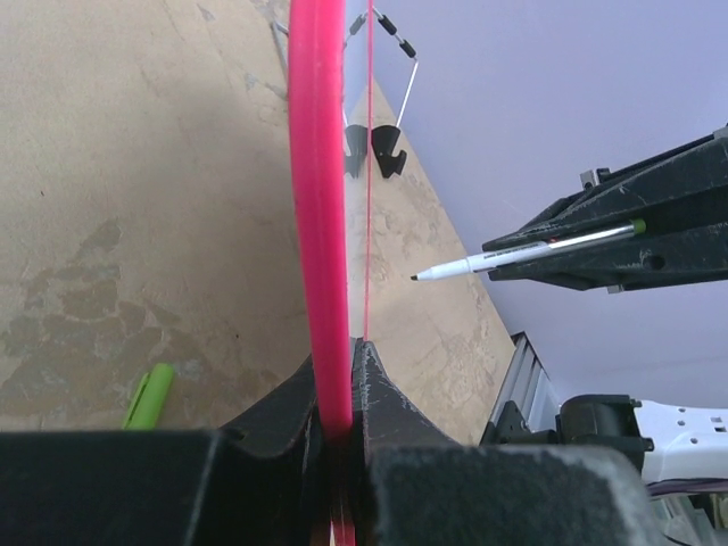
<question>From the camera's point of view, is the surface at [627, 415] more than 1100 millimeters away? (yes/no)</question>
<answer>No</answer>
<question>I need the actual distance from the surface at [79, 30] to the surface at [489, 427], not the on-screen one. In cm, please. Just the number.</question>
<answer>54.3</answer>
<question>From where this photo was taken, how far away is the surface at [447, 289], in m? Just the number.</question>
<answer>0.602</answer>
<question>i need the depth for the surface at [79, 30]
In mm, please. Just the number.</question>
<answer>293</answer>
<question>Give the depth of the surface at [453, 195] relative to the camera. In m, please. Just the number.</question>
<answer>0.740</answer>
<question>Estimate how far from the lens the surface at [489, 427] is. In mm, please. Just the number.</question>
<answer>536</answer>
